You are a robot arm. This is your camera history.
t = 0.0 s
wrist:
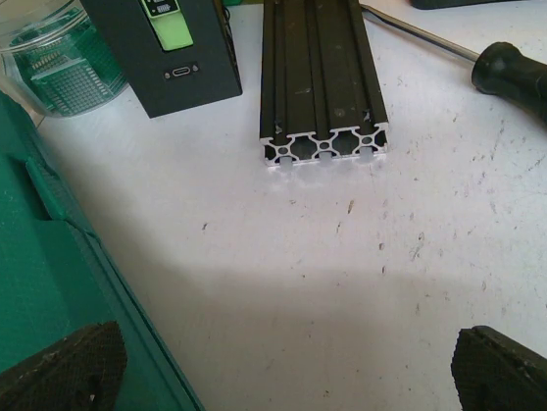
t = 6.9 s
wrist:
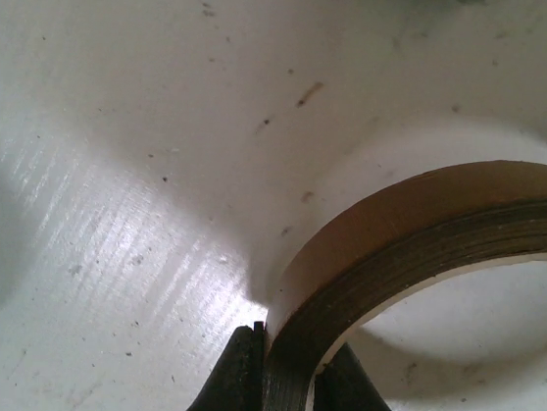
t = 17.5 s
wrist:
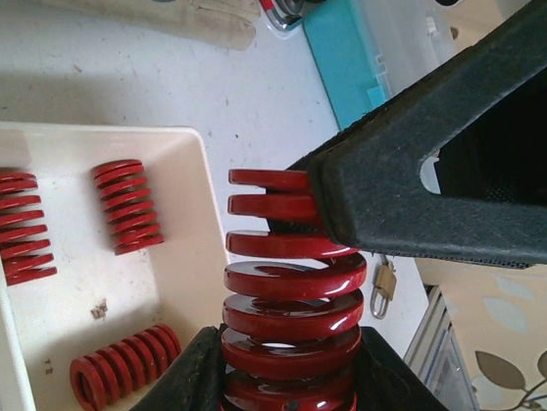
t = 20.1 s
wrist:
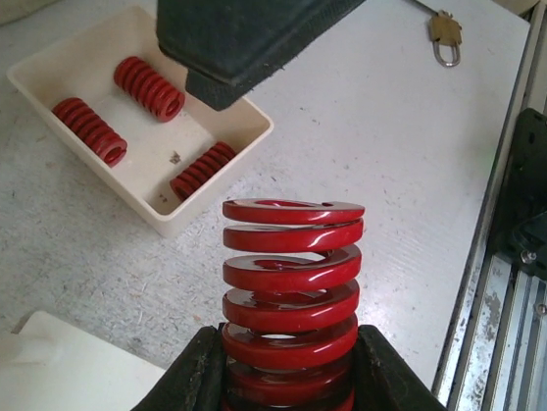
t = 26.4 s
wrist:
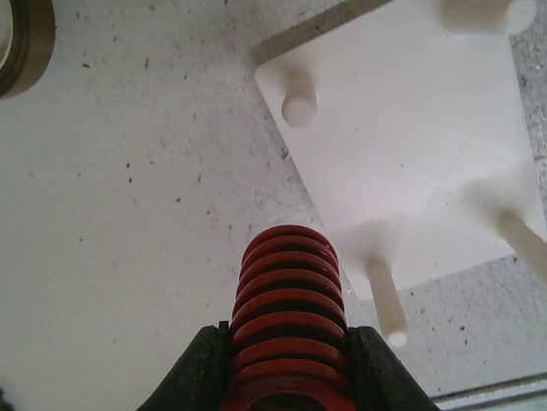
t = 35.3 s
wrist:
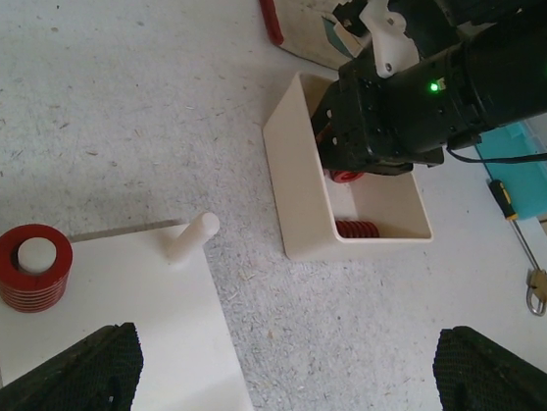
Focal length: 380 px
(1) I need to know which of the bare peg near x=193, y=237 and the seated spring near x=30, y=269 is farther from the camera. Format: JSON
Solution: {"answer": "bare peg"}
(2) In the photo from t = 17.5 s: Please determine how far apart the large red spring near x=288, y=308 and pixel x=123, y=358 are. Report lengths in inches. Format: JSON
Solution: {"answer_in": 6.7}
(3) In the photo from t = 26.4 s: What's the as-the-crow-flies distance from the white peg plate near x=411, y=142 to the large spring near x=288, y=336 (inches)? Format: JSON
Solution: {"answer_in": 6.1}
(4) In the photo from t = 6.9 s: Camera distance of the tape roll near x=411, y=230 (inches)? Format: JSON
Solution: {"answer_in": 2.5}
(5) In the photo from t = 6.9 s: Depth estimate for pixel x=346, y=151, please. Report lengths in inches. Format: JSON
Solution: {"answer_in": 3.8}
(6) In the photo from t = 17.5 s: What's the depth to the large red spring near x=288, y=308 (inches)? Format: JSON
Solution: {"answer_in": 3.1}
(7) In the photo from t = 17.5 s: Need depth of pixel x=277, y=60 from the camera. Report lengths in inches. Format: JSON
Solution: {"answer_in": 16.3}
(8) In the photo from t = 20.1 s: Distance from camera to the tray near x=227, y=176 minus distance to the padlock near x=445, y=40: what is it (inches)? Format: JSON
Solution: {"answer_in": -6.9}
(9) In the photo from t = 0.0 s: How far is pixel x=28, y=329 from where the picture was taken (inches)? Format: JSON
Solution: {"answer_in": 4.6}
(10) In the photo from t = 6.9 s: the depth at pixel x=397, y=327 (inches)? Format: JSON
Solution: {"answer_in": 4.6}
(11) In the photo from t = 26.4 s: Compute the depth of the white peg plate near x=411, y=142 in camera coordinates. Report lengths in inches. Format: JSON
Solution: {"answer_in": 8.0}
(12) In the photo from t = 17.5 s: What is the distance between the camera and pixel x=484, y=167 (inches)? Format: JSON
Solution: {"answer_in": 3.8}
